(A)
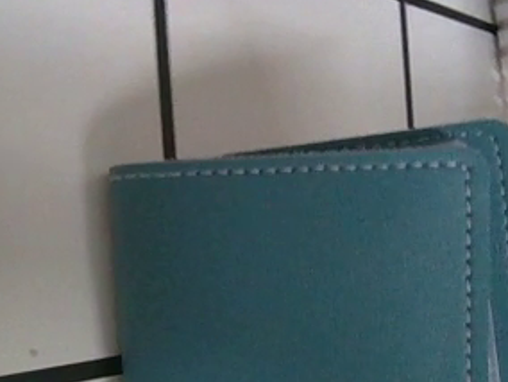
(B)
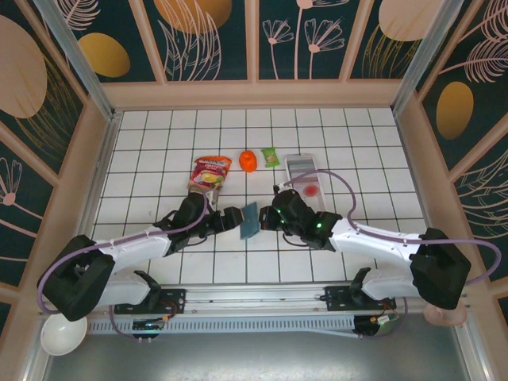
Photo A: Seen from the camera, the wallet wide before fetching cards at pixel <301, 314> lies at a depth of 0.13 m.
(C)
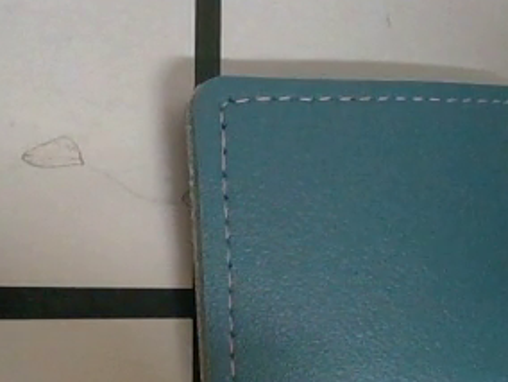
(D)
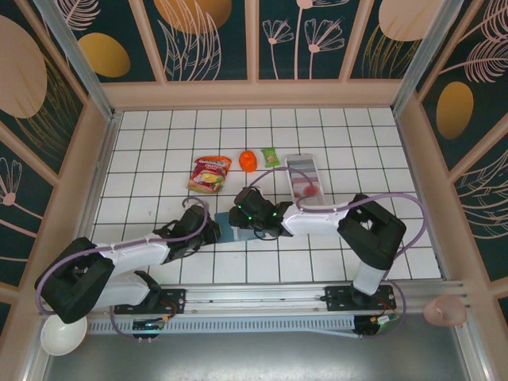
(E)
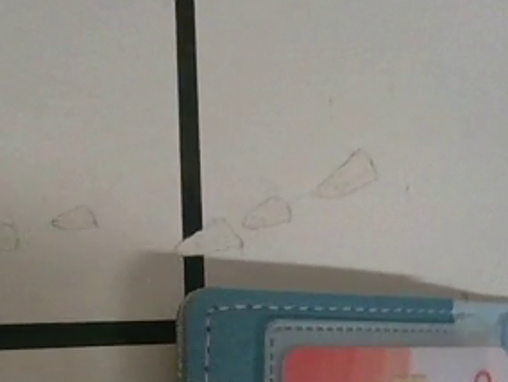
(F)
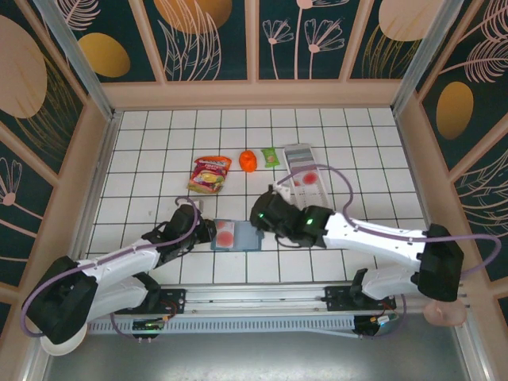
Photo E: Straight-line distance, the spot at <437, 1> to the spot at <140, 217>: 0.09 m.
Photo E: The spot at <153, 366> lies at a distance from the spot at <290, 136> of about 0.05 m.
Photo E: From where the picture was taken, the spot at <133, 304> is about 0.12 m away.
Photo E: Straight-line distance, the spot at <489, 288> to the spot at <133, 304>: 0.08 m.
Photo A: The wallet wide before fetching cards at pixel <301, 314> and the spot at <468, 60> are 0.17 m apart.
